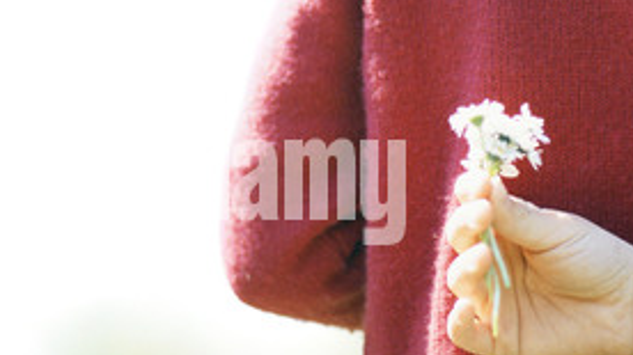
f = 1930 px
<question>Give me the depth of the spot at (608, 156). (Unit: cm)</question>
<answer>It's about 130.6 cm away.</answer>
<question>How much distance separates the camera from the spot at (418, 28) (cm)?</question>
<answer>Maybe 134.9 cm.</answer>
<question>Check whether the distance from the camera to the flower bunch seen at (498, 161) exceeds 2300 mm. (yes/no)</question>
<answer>no</answer>
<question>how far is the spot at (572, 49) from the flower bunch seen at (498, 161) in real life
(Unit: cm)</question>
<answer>Somewhere around 12.2 cm.</answer>
